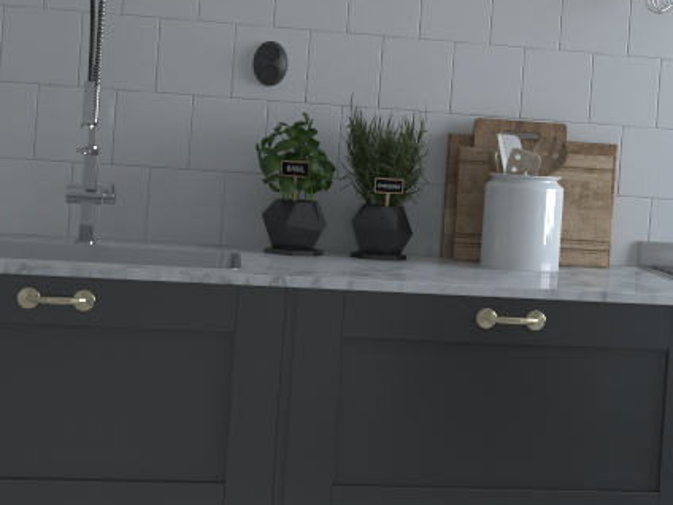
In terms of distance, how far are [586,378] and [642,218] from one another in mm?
725

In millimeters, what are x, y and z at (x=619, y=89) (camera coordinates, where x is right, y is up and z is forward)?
(670, 384, 3275)

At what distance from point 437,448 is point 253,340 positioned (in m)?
0.41

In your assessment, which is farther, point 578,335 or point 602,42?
point 602,42

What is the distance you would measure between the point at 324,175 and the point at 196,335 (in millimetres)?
569

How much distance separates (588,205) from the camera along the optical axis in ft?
10.5

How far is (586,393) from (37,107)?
1.37m

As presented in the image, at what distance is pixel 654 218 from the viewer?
3309mm

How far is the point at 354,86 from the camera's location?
10.6 ft

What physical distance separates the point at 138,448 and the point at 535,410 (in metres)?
0.74

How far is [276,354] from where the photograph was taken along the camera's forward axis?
2.65 m

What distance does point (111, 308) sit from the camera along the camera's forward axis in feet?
8.57

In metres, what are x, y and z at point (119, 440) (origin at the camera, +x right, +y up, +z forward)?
(-0.39, -0.34, 2.65)

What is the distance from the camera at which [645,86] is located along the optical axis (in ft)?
10.8

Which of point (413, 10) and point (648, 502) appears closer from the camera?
point (648, 502)

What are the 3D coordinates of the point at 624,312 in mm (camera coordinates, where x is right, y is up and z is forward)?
(555, -116, 2689)

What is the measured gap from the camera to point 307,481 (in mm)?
2669

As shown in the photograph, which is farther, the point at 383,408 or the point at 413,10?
the point at 413,10

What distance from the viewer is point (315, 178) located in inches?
123

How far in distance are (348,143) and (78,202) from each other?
0.59 meters

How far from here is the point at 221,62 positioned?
10.5ft
